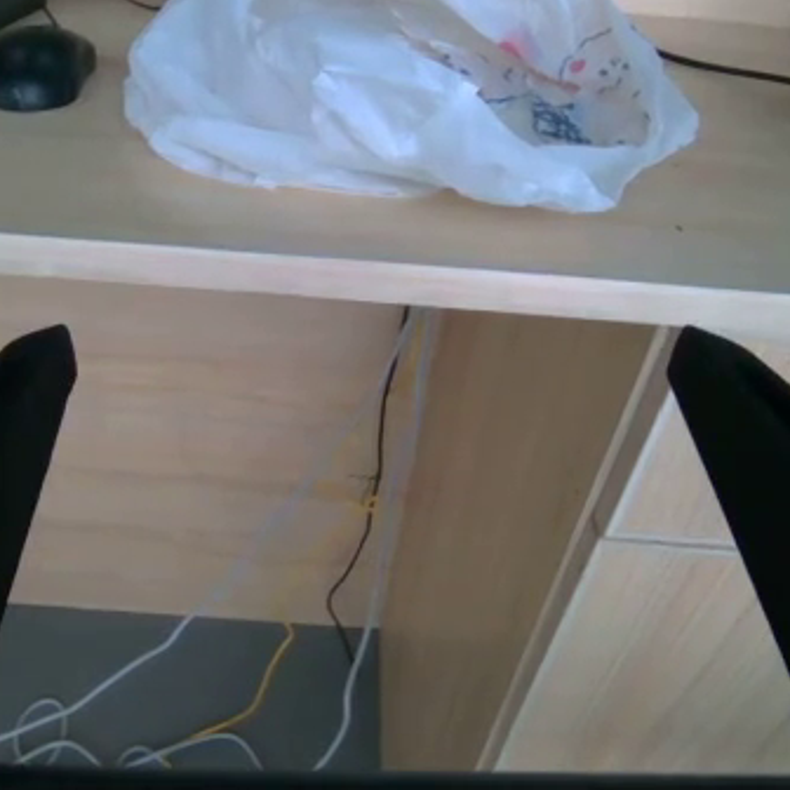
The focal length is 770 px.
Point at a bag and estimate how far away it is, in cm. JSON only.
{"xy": [356, 69], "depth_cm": 28.2}
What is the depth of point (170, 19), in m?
0.38
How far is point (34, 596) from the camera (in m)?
1.18
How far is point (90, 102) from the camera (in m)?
0.42
